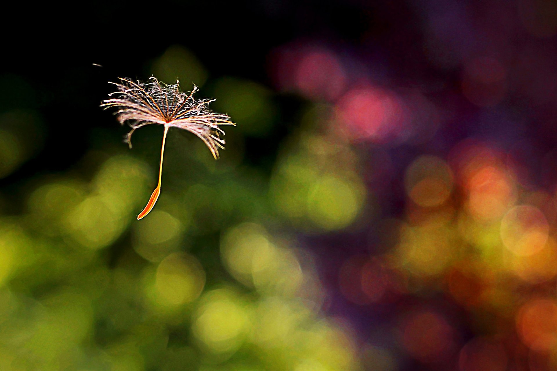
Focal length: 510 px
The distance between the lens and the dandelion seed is 0.049 metres.
